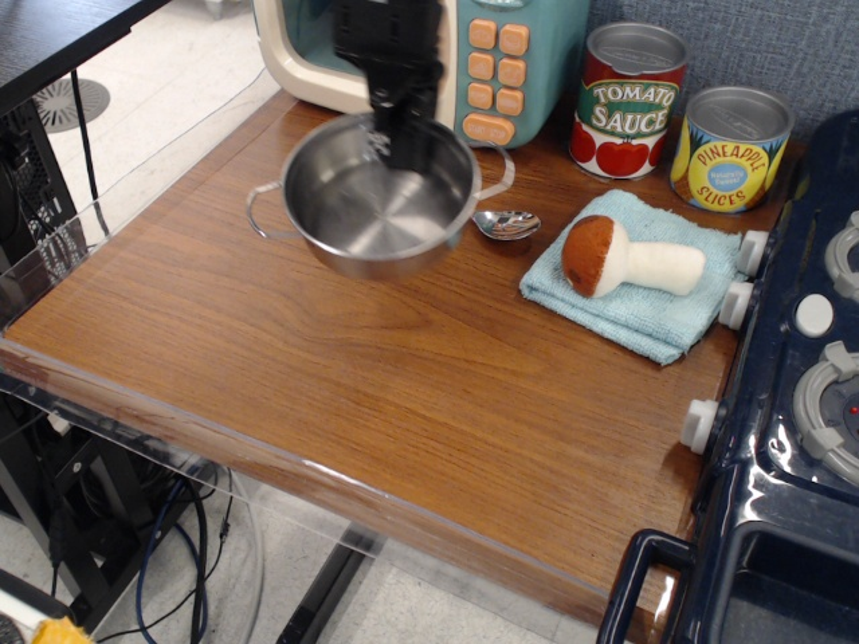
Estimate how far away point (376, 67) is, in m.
0.40
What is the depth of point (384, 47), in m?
0.40
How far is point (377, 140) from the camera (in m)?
0.39
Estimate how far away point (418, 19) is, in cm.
38.2
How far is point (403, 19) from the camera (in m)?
0.38
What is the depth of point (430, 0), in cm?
37.9
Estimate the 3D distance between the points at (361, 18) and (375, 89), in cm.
3.6
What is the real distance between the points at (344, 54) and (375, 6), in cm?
3.1
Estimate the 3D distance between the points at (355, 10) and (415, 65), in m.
0.04
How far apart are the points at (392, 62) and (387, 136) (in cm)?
4.0
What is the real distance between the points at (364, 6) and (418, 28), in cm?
2.7
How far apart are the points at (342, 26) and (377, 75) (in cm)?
3.0
